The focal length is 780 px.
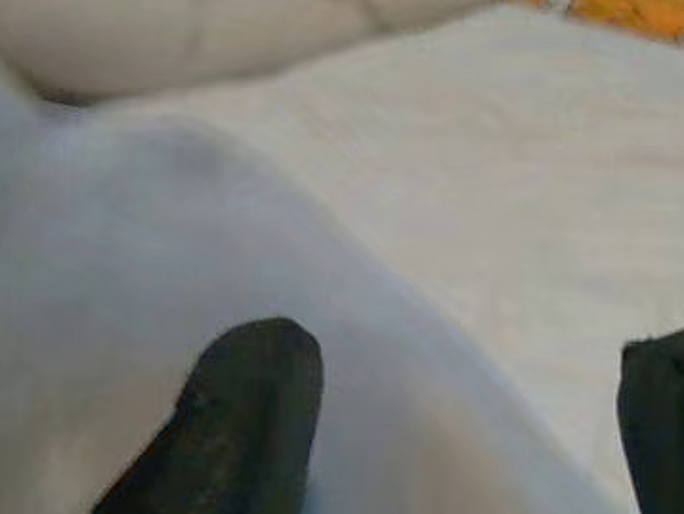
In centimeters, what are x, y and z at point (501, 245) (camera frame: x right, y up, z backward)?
(12.2, 0.8, -59.4)

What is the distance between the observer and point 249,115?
3.039 feet

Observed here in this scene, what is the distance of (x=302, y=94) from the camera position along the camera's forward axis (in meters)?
0.966

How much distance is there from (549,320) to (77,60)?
26.07 inches

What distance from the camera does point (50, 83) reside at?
928mm

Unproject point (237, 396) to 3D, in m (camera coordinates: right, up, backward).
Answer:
(-0.010, -0.014, -0.077)

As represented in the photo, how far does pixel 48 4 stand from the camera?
3.002ft

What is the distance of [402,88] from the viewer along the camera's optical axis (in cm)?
92.7

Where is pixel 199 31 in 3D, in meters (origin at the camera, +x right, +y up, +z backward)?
(-0.171, 0.271, -0.981)

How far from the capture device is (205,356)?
0.310 feet

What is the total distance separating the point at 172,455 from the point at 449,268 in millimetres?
516

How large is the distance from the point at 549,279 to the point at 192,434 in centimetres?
49.8

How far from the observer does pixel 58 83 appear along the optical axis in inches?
36.66

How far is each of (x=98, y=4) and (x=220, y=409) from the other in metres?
0.954

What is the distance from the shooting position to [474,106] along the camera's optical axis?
858mm

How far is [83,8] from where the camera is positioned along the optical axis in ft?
3.050
